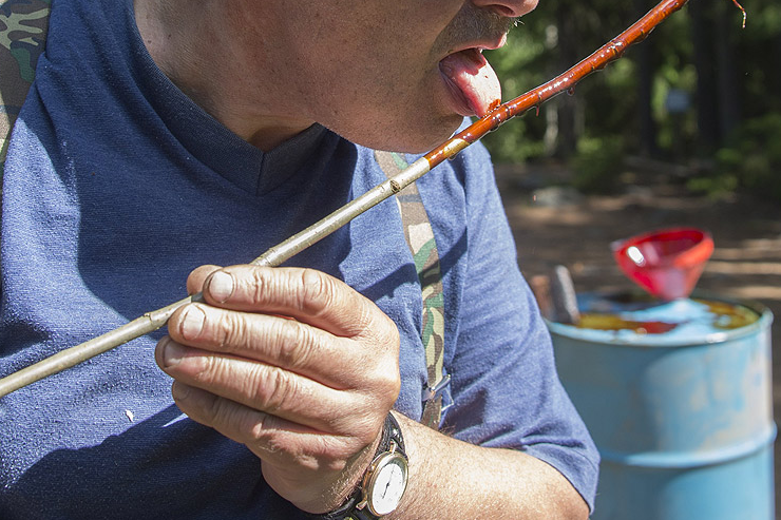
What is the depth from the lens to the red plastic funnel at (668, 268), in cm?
297.5
